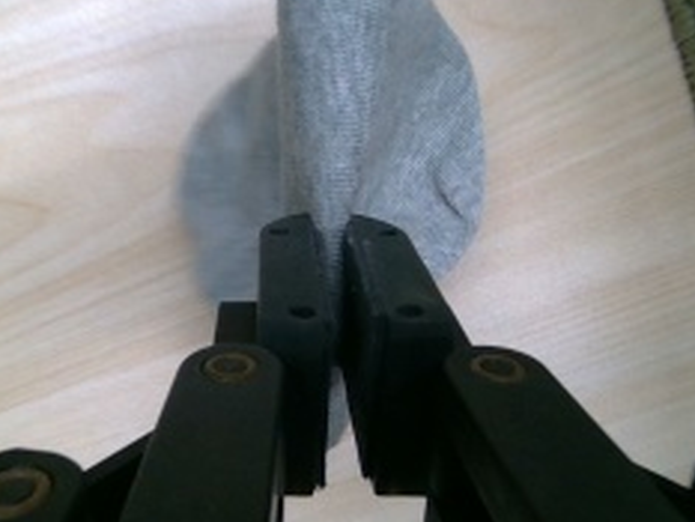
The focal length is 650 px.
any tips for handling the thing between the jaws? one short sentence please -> keep a firm pinch on the soft fabric and lift it slowly so it doesn't slip out.
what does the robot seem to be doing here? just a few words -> picking up some fabric
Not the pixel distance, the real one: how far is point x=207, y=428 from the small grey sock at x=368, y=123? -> 0.076 meters
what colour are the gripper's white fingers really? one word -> black
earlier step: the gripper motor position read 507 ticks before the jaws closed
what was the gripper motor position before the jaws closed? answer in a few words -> 507 ticks
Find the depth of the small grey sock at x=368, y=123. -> 0.125 meters
